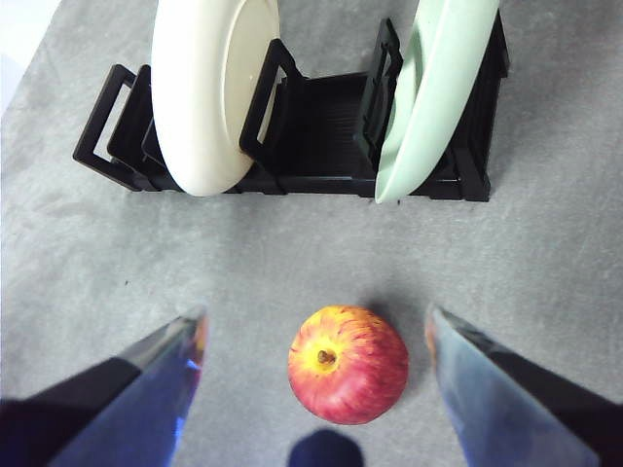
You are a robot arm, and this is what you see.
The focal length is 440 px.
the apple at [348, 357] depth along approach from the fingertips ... 9.5 centimeters
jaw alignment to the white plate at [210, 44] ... Left 6.6 centimeters and up 8.2 centimeters
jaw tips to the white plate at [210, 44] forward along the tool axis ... 17.7 centimeters
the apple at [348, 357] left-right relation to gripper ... Right
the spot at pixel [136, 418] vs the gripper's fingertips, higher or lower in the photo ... Lower
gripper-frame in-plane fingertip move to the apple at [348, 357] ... Right 1.7 centimeters and down 8.7 centimeters
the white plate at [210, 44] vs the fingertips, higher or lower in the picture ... Higher
